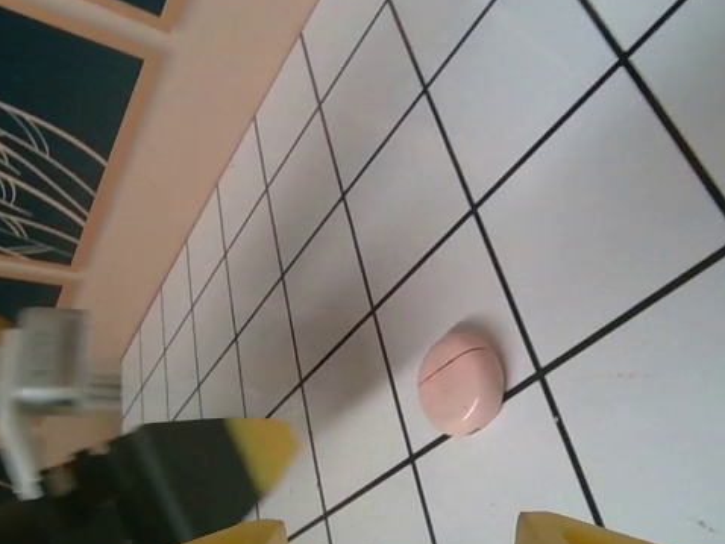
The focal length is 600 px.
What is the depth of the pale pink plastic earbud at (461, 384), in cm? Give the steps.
Real size ≈ 5.0 cm
Opposite edges: (461, 331), (461, 435)
Apparent size = 435 - 331 = 104 px
Depth = focal length × real size / apparent size = 600 × 5.0 / 104 = 28.8 cm
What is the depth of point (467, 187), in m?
0.327
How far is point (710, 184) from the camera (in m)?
0.219
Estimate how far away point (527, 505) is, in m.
0.268
